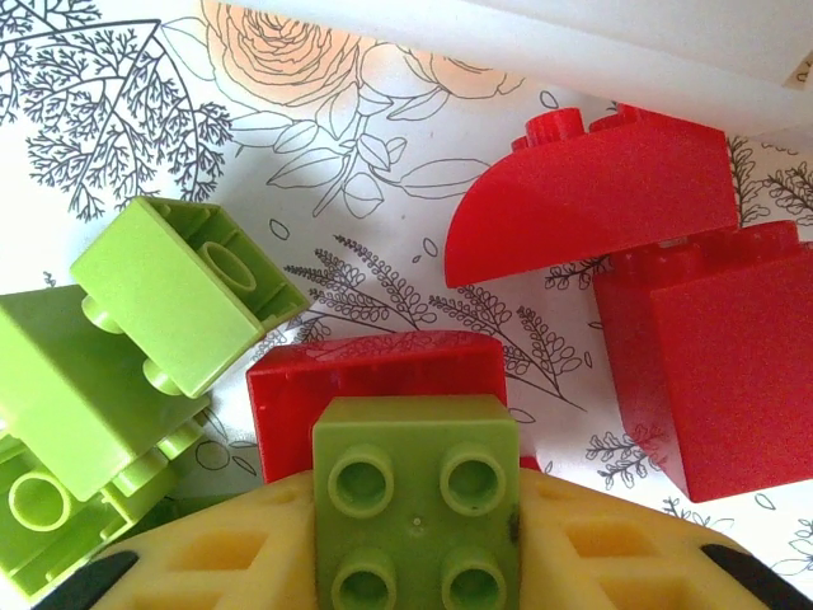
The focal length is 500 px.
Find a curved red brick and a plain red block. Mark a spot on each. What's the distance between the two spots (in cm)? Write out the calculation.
Curved red brick: at (597, 191), depth ≈ 7.8 cm
Plain red block: at (724, 369), depth ≈ 8.0 cm
Gap across the image ≈ 3.6 cm
Depth gap = 8.0 − 7.8 = 0.2 cm
Distance = √(gap across the image² + depth gap²) = √(3.6² + 0.2²) = 3.6 cm
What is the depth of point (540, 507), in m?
0.074
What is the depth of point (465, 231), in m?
0.080
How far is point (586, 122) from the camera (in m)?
0.106
